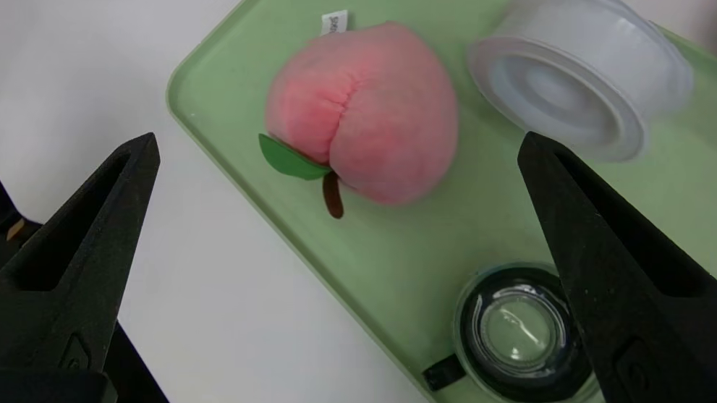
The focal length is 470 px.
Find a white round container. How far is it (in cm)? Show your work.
Position in the image: (575, 71)
Opposite edges: (506, 7), (649, 130)
Size in pixels = sqrt((649 - 506)^2 + (130 - 7)^2) = 189 px
Real size ≈ 9.6 cm
Distance = focal length * real size / size in pixels = 470 * 9.6 / 189 = 23.9 cm
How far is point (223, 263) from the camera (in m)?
0.355
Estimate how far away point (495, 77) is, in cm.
28.6
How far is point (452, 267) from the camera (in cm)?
30.3
